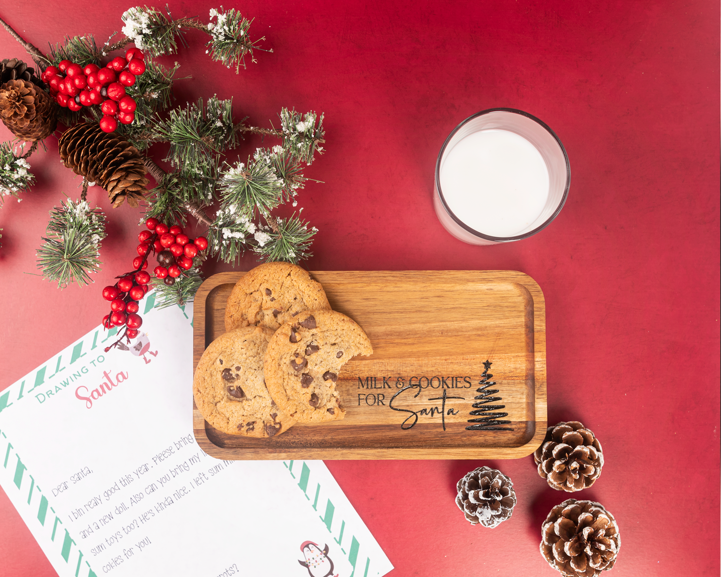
true distance the acacia wood tray seen at (415, 369) to the spot at pixel (304, 86) (millimetres): 208
the snow-dusted pine cone seen at (570, 456) depth value (millimetres): 365
the pine cone seen at (105, 161) z distance from camera (millimetres): 324
Euclidean distance the bitten cookie seen at (312, 364) to the snow-dusted pine cone seen at (570, 456) (millimetres): 181
true distance the artificial pine sprig seen at (72, 244) to the glass of milk seen at (500, 177) (millimetres): 263
depth at the glass of milk seen at (500, 177) (millimetres): 336
the pine cone seen at (105, 161) to the spot at pixel (86, 343) dist (millimetres): 135
the artificial pine sprig seen at (72, 244) camera distance (millimetres): 338
